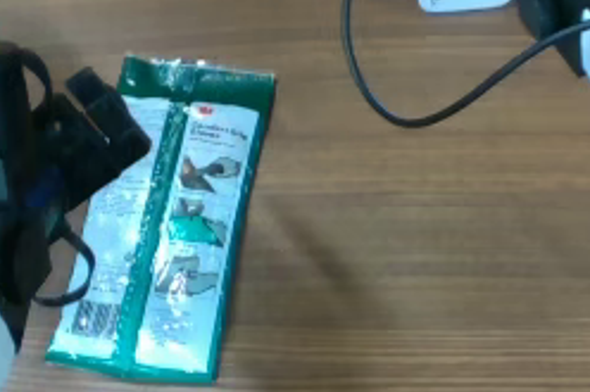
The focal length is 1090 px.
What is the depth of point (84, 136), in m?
0.698
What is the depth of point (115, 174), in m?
0.709
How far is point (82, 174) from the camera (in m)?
0.707
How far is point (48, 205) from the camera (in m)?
0.641
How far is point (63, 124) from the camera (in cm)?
69.4
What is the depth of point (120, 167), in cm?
71.6
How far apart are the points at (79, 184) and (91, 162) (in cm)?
1.7
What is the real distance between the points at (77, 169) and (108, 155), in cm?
2.2
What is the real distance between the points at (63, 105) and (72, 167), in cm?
4.1
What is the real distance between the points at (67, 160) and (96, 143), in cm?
2.2
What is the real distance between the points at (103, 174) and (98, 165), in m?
0.007
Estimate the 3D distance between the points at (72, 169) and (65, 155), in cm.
1.0
